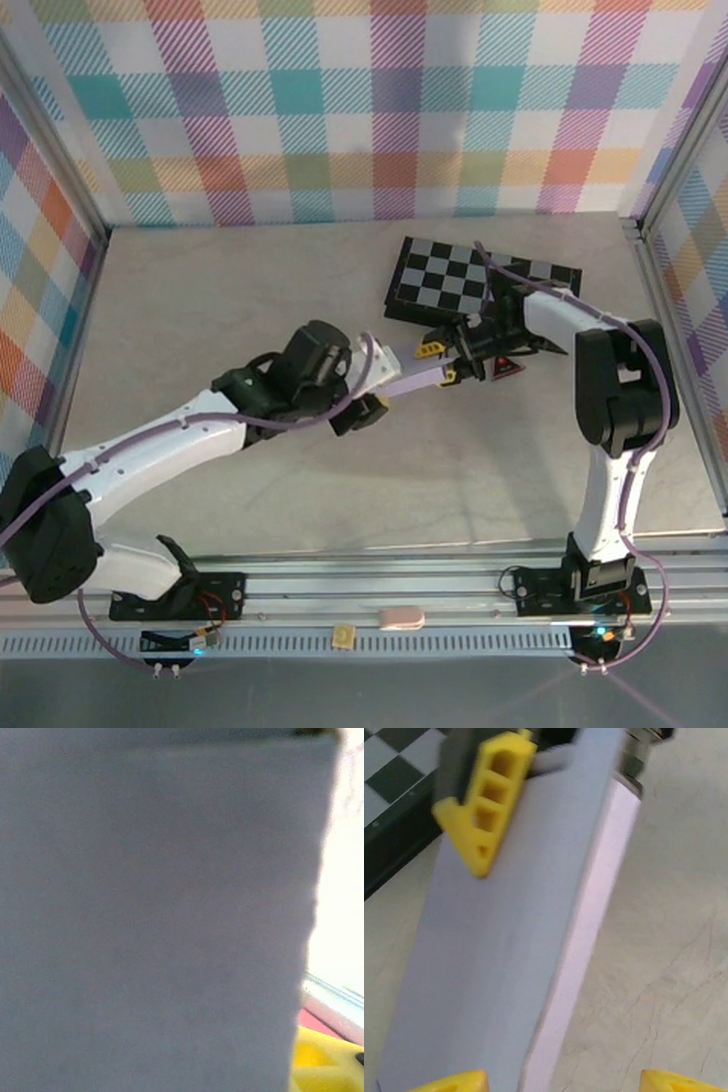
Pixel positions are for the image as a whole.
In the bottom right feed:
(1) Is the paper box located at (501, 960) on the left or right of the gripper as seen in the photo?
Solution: Going by the photo, left.
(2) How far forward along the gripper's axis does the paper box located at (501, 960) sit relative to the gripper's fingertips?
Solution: Close to 0.062 m.
